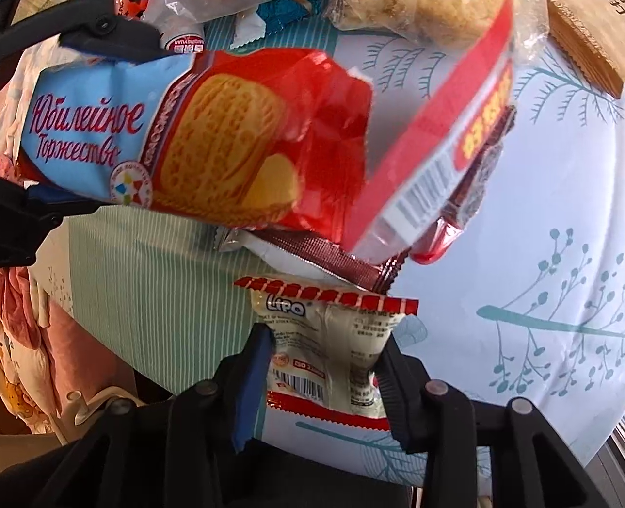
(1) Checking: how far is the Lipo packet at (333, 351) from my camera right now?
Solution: 10.3 centimeters
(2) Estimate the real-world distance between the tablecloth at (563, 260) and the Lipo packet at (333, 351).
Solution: 11.4 centimeters
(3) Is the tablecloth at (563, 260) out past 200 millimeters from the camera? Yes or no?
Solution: no
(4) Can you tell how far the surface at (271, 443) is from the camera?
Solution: 17.8 centimeters
